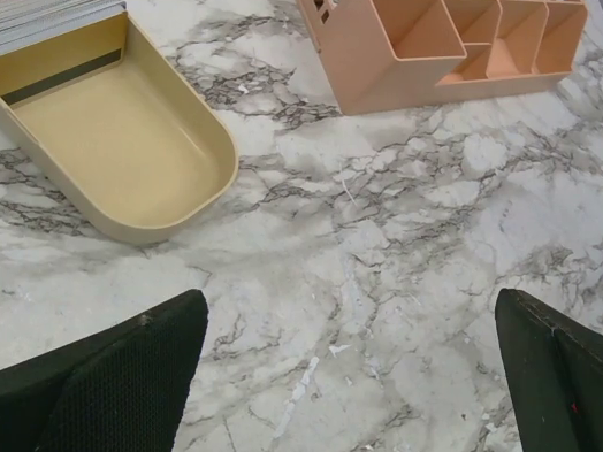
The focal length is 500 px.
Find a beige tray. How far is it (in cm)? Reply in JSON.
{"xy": [121, 133], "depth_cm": 34.3}
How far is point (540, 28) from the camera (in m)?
0.539
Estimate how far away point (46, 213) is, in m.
0.308
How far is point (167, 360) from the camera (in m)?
0.119
